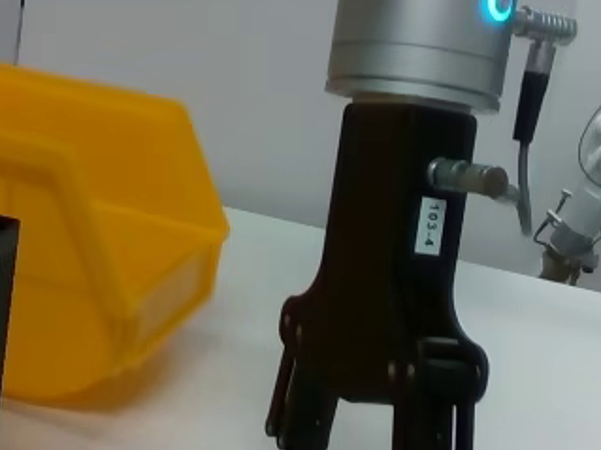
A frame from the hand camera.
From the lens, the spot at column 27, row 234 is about forty-seven centimetres away.
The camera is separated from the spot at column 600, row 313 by seventy-seven centimetres.
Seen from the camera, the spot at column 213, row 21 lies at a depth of eighty-six centimetres.
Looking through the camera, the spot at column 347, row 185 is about thirty-five centimetres away.
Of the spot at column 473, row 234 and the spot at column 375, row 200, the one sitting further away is the spot at column 473, row 234.
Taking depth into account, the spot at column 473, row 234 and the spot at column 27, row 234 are forty-eight centimetres apart.
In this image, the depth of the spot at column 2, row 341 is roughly thirty-nine centimetres.
